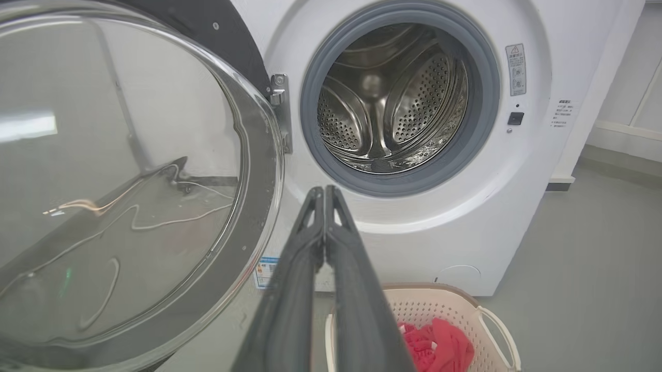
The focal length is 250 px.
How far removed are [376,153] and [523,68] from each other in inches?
20.33

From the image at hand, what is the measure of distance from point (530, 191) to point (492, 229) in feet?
0.352

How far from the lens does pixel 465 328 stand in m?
0.510

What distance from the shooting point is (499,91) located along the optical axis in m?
0.418

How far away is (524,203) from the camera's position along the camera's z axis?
498 millimetres

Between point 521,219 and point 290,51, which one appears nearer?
point 290,51

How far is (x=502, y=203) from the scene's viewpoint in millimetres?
500

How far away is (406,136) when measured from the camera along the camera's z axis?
0.834 m

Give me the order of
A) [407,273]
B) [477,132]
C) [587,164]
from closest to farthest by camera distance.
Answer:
1. [477,132]
2. [407,273]
3. [587,164]

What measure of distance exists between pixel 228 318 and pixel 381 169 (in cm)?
52.1

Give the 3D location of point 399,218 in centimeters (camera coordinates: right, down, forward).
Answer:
(15.2, 8.4, 54.8)

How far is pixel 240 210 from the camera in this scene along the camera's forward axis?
1.134 feet

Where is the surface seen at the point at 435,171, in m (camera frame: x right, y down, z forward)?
(0.212, -0.017, 0.502)

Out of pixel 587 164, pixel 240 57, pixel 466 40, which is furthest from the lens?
pixel 587 164

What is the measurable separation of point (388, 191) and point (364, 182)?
0.175ft

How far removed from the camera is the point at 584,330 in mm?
580

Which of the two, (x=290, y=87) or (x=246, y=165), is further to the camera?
(x=290, y=87)

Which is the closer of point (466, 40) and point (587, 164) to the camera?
point (466, 40)

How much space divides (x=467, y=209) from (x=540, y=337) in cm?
38.9

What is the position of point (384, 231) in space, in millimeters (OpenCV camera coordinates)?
(120, 111, 550)

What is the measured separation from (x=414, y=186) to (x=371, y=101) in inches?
15.72

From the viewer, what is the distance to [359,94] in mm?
798

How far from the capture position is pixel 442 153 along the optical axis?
20.06 inches
